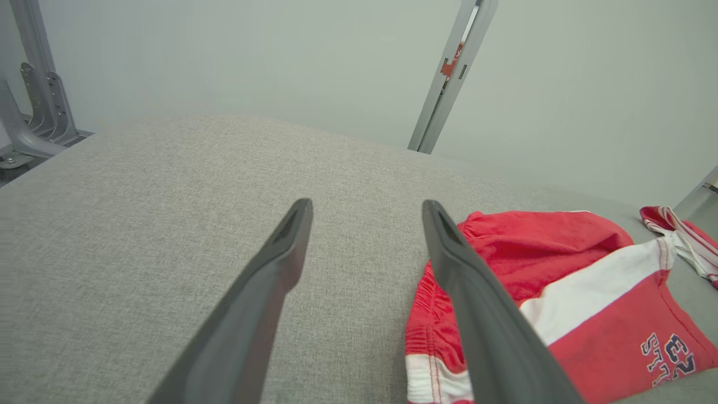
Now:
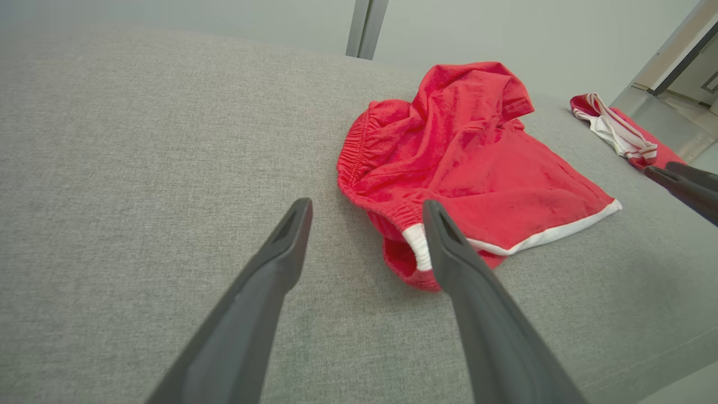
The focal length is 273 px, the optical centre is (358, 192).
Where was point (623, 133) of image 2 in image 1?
[703, 253]
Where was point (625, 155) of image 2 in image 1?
[708, 277]
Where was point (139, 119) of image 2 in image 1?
[266, 211]
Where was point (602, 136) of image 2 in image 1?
[680, 252]
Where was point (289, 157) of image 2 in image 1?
[390, 261]
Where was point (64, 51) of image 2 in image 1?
[201, 137]
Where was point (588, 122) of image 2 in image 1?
[661, 235]
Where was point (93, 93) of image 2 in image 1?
[228, 181]
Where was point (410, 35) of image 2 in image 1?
[471, 131]
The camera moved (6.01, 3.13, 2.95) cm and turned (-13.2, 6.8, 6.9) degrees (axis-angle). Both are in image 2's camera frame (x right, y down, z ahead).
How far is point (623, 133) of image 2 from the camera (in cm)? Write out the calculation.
Match in image 1: (703, 253)
Lens distortion: too large to triangulate
Estimated depth: about 43.5 cm
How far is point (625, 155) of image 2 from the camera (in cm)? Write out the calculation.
Match in image 1: (708, 277)
Lens distortion: too large to triangulate
Estimated depth: about 41.6 cm
